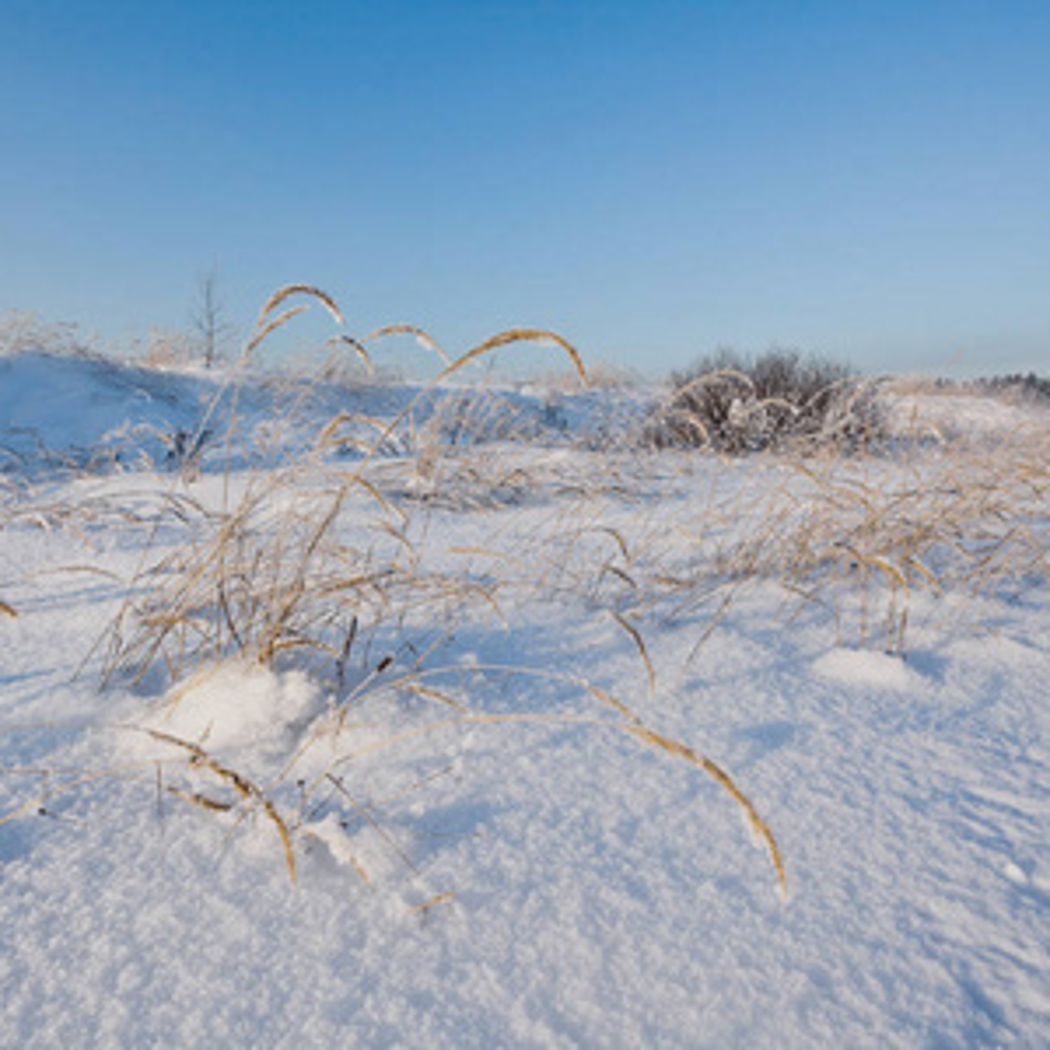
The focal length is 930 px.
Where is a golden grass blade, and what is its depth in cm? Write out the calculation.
Location: (726, 789)
Edges: (642, 726), (789, 897)
Size in pixels = √((789 − 642)² + (897 − 726)²) = 225 px
Actual size ≈ 15.2 cm
Distance from the camera = focal length × actual size ÷ size in pixels = 930 × 15.2 ÷ 225 = 62.8 cm
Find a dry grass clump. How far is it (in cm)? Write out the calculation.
Location: (344, 589)
Edges: (148, 568), (645, 645)
Size in pixels = √((645 − 148)² + (645 − 568)²) = 503 px
Actual size ≈ 73.9 cm
Distance from the camera = focal length × actual size ÷ size in pixels = 930 × 73.9 ÷ 503 = 136.6 cm
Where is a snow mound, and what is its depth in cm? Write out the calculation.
Location: (232, 712)
Edges: (131, 736), (323, 694)
Size in pixels = √((323 − 131)² + (736 − 694)²) = 197 px
Actual size ≈ 23.0 cm
Distance from the camera = focal length × actual size ÷ size in pixels = 930 × 23.0 ÷ 197 = 108.6 cm
